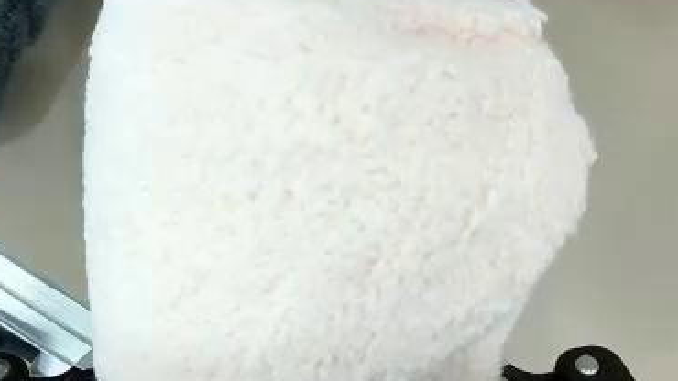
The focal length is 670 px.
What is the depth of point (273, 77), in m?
0.080
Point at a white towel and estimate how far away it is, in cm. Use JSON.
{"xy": [338, 160], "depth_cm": 8.0}
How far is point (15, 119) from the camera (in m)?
0.273
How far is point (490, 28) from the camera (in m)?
0.086
